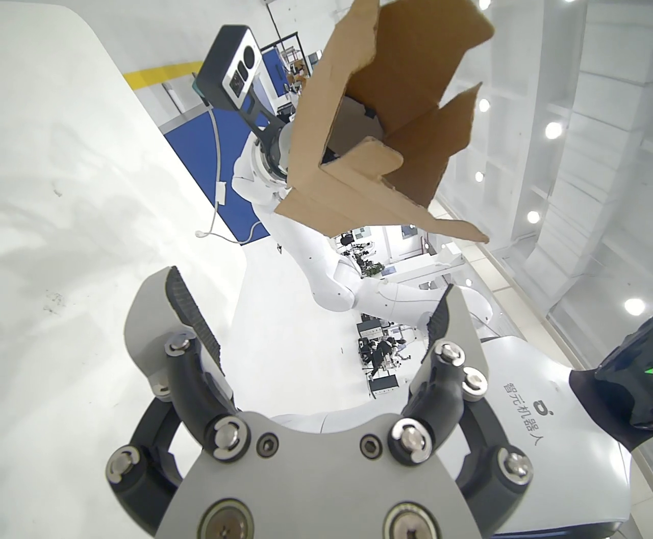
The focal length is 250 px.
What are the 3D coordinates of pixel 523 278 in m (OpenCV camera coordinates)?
(4.710, 0.046, 5.397)

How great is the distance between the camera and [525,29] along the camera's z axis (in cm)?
352.9

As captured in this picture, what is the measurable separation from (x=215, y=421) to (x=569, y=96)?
669.2 cm

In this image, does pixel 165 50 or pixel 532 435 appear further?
pixel 165 50

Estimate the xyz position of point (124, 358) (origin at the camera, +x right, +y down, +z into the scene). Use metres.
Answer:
(-0.249, 0.106, 0.302)

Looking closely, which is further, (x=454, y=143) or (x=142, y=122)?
(x=142, y=122)

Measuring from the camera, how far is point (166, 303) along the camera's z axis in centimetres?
9.1

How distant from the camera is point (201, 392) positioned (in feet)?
0.231

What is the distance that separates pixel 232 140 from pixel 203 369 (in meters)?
1.121

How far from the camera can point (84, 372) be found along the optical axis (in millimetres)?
253

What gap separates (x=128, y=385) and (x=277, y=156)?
1.118 feet

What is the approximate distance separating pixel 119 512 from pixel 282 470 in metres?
0.347

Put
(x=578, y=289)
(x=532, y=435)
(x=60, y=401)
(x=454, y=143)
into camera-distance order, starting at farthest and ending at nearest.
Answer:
1. (x=578, y=289)
2. (x=532, y=435)
3. (x=60, y=401)
4. (x=454, y=143)

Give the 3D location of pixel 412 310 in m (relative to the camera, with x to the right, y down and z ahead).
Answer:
(0.193, 0.070, 0.497)

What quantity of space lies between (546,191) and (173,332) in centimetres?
679.8

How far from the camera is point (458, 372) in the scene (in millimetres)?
78

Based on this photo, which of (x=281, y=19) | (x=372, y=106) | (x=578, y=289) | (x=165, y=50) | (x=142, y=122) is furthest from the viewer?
(x=281, y=19)

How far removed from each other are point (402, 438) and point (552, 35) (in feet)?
20.218

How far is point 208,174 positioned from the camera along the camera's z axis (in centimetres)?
107.2

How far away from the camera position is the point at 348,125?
0.601ft

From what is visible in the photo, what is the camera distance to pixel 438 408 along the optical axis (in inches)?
2.65

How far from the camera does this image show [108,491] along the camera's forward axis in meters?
0.234

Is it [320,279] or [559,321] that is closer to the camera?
[320,279]
